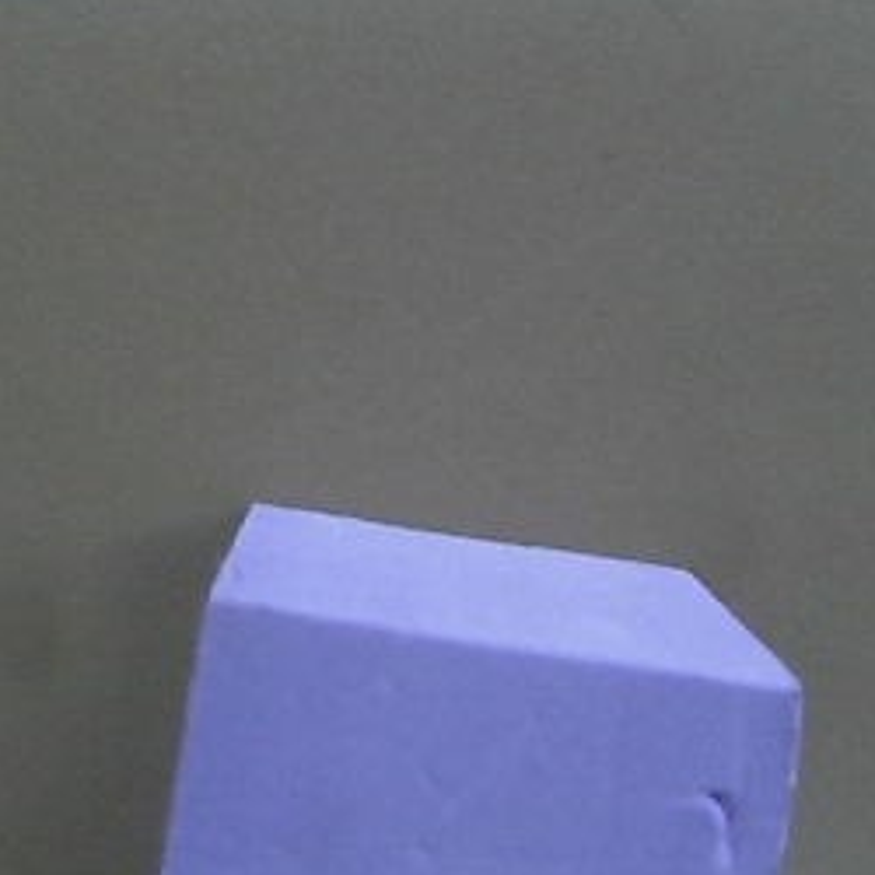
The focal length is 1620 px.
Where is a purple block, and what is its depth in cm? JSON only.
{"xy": [470, 824], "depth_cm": 15.7}
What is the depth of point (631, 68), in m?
0.223
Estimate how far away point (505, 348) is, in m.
0.222
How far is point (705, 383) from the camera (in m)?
0.221
